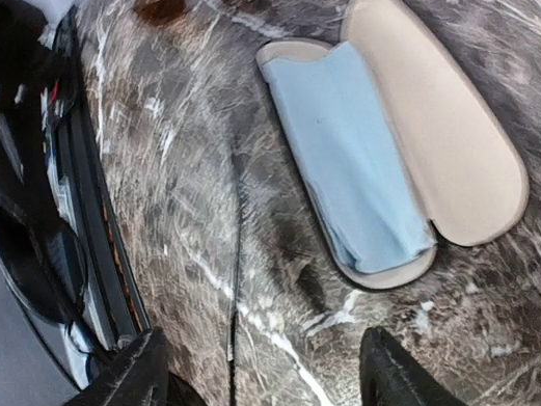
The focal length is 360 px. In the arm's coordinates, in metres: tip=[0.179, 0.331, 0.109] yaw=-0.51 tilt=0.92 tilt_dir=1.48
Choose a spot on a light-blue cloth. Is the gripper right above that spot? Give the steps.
Light-blue cloth: pixel (326, 98)
Where the gripper would land: (354, 321)
Error right in the picture: about -0.002 m
Error up in the picture: about 0.129 m
Picture right, in the arm's axes = (cos(yaw), sin(yaw)) = (cos(-0.51), sin(-0.51)) = (0.873, -0.488)
Picture up, in the arm's axes = (-sin(yaw), cos(yaw)) = (0.488, 0.873)
Move = error right * picture right + error up * picture up = -0.002 * (0.873, -0.488) + 0.129 * (0.488, 0.873) = (0.061, 0.114) m
New position = tip + move = (0.179, 0.331) + (0.061, 0.114) = (0.240, 0.445) m
Length of the move = sqrt(0.061^2 + 0.114^2) = 0.129 m
Lined up (within 0.02 m)? 0.129 >= 0.02, so no
